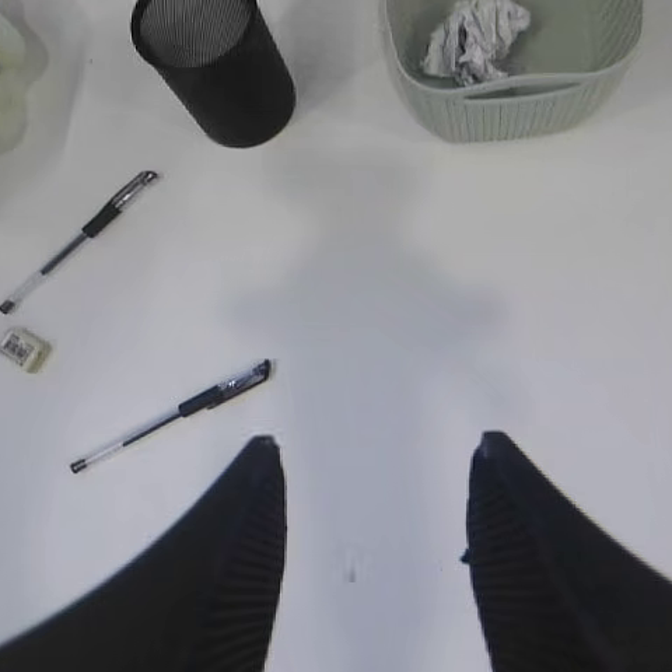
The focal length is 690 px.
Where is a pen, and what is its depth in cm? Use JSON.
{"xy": [125, 196], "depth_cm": 51.9}
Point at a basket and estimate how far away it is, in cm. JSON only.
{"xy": [573, 56], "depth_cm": 49.4}
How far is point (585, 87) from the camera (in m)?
0.41
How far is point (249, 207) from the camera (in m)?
0.51
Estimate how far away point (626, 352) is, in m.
0.44
